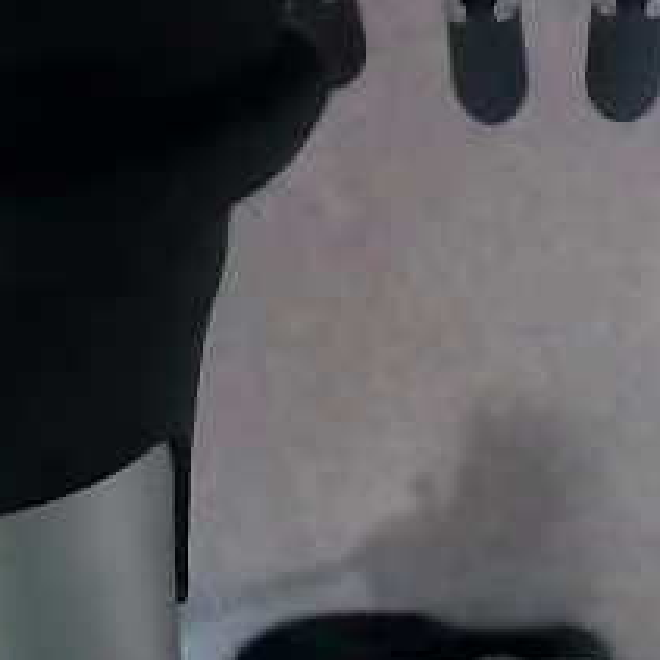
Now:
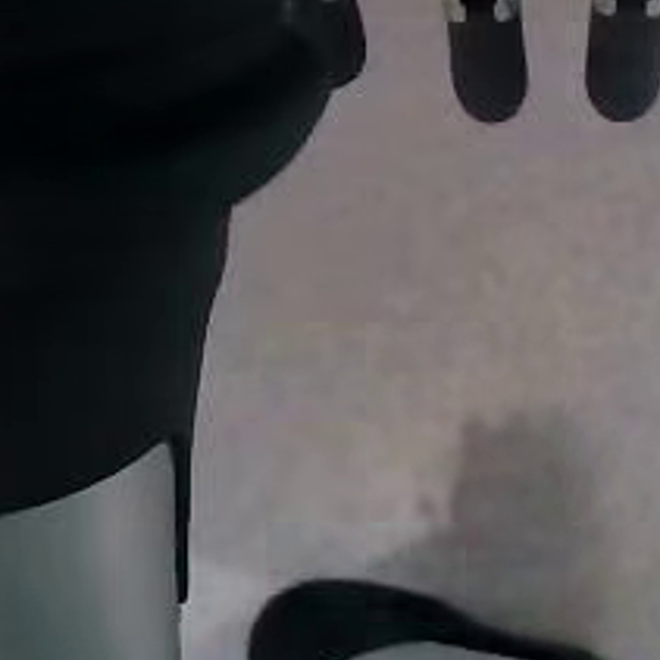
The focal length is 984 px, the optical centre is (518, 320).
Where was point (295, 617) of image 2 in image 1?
out of view
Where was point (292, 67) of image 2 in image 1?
on the gripper
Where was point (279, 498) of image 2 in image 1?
[233, 551]
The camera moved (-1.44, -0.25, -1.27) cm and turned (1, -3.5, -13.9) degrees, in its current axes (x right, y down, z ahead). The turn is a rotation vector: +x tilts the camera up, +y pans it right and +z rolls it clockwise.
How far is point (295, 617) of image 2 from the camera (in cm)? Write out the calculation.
Match in image 1: out of view, so can't triangulate
Depth by eye ~ 54.9 cm
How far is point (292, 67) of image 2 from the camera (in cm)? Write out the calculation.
Match in image 1: it moves with the camera, so can't triangulate
Depth by eye ~ 7.6 cm
